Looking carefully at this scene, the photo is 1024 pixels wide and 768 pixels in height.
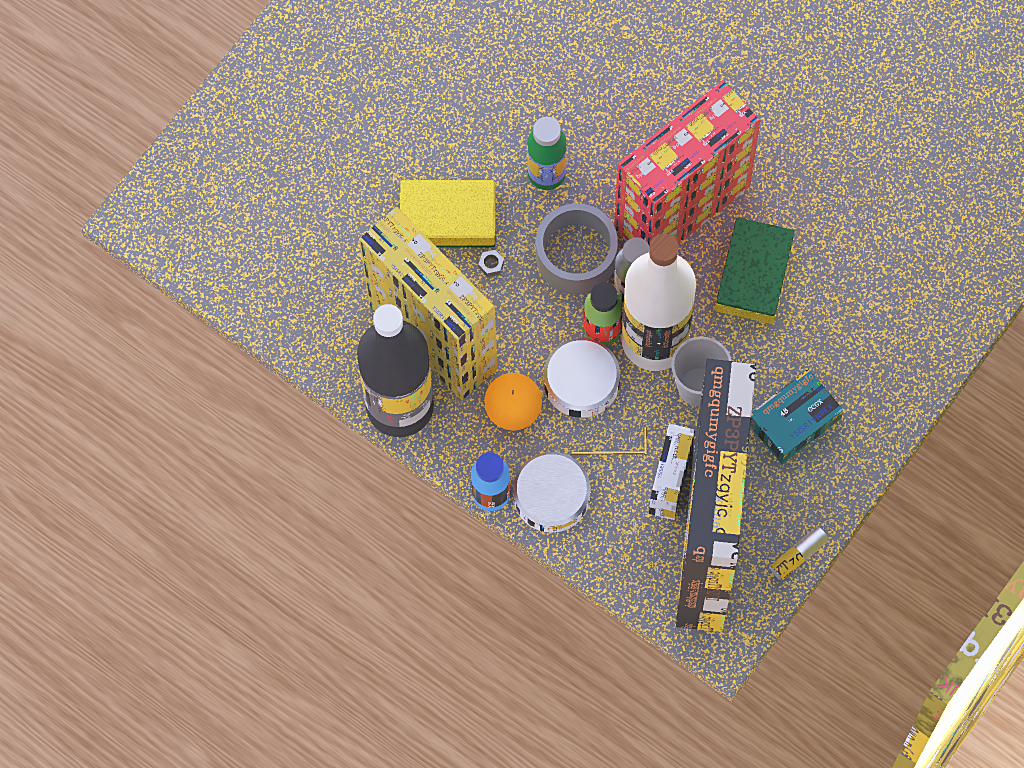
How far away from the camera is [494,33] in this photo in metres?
3.936

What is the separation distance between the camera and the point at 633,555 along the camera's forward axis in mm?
3745

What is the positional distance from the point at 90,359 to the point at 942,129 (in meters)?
1.314

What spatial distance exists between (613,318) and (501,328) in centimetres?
15.0

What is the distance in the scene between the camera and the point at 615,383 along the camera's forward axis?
12.368ft

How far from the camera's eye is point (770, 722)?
445.8 cm

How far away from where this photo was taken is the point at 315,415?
4.592m

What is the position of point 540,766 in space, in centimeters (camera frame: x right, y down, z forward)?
(3.7, 50.0, 444.3)

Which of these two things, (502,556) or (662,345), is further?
(502,556)

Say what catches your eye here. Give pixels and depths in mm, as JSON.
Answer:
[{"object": "bottle", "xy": [657, 305], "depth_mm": 3619}, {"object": "battery", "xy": [799, 553], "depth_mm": 3722}]

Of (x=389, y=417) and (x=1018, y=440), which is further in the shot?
(x=1018, y=440)

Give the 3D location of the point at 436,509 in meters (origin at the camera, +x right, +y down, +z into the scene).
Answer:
(-0.101, 0.168, 4.550)

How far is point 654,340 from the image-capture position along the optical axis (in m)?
3.707

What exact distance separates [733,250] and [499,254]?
0.264 meters

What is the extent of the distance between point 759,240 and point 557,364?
0.270 m

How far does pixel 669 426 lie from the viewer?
3716 mm

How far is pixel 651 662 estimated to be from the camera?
448.4 cm
